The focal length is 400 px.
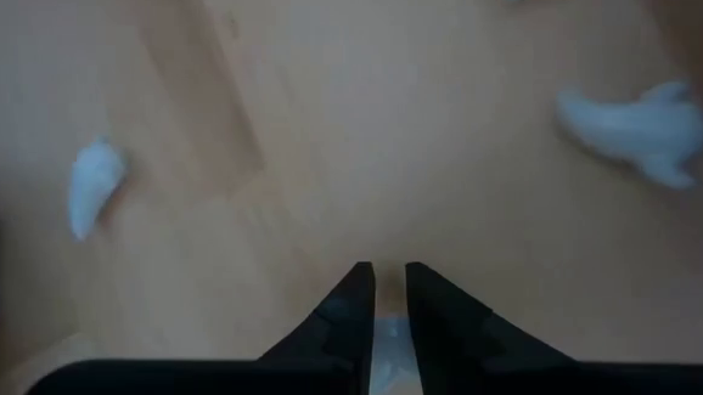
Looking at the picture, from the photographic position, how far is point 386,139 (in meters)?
0.11

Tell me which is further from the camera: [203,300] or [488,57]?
[203,300]

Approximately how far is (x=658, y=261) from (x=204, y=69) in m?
0.14

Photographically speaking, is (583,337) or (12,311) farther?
(12,311)

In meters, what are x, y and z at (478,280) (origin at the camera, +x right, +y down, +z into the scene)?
(0.035, 0.023, 0.109)

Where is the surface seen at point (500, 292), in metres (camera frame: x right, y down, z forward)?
(0.041, 0.026, 0.108)

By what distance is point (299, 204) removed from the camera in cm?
12.0

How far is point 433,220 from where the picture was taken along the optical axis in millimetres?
112

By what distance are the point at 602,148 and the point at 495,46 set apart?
0.04 metres

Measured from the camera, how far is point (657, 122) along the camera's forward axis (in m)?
0.10

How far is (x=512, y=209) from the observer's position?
0.11 metres

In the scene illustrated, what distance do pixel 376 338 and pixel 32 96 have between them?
14.7cm

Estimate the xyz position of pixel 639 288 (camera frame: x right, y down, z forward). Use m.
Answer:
(0.073, 0.023, 0.100)

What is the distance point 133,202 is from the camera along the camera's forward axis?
0.13 metres

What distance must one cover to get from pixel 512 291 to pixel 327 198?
5.8 centimetres

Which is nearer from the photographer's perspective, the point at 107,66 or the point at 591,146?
the point at 591,146

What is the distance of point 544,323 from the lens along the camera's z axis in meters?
0.10

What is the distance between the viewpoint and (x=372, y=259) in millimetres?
116

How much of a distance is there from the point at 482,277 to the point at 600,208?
1.37 inches

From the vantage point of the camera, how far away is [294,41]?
12.0cm

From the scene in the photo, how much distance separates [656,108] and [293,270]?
4.14 inches
